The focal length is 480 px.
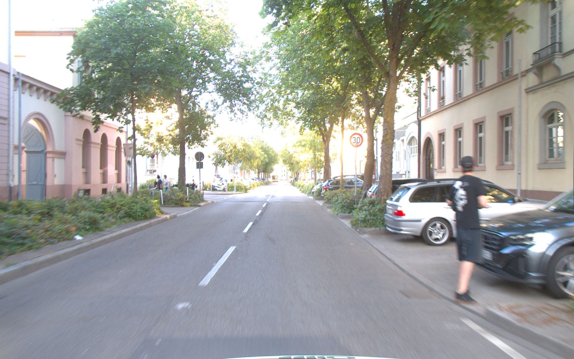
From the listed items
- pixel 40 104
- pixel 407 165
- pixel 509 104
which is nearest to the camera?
pixel 509 104

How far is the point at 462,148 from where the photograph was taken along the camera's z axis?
24454mm

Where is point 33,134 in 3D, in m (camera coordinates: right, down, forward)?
(-12.86, -2.01, 23.98)

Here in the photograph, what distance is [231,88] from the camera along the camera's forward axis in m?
27.7

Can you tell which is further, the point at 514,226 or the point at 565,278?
the point at 514,226

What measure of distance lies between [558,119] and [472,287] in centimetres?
1152

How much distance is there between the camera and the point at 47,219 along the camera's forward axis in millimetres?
13054

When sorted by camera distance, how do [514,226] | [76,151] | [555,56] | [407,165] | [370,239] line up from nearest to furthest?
1. [514,226]
2. [370,239]
3. [555,56]
4. [76,151]
5. [407,165]

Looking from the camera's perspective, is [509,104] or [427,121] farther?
[427,121]

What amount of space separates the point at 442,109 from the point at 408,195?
16.8 m

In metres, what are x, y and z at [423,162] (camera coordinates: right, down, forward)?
(8.41, -0.83, 30.78)

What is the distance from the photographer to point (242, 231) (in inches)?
565

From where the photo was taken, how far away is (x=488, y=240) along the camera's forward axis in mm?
6830

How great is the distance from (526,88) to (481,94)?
163 inches

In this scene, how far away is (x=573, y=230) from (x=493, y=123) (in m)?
15.4

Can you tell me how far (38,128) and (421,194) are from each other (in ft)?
70.6

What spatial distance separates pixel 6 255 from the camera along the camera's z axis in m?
8.57

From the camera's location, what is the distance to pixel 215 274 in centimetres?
787

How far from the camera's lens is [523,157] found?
1781cm

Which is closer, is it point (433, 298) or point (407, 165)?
point (433, 298)

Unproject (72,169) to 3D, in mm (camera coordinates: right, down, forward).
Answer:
(-11695, -377, 25750)

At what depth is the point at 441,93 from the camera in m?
27.5

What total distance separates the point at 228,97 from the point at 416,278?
76.8 ft
